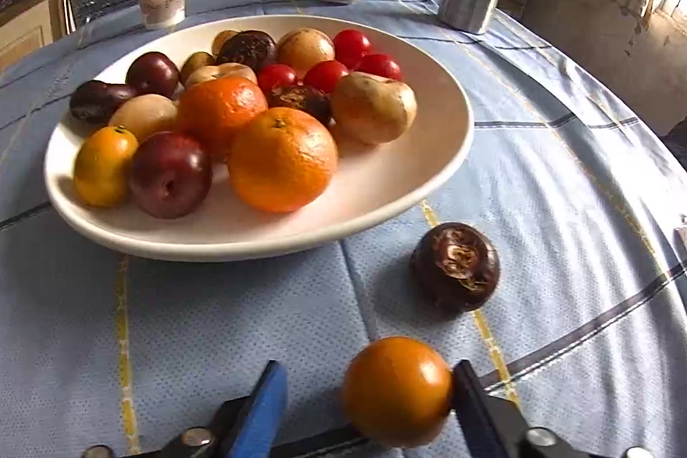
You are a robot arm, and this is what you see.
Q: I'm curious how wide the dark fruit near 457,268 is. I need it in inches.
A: Around 1.5 inches.
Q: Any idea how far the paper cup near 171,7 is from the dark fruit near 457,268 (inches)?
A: Around 17.4 inches.
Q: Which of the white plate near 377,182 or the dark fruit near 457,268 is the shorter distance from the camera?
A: The dark fruit.
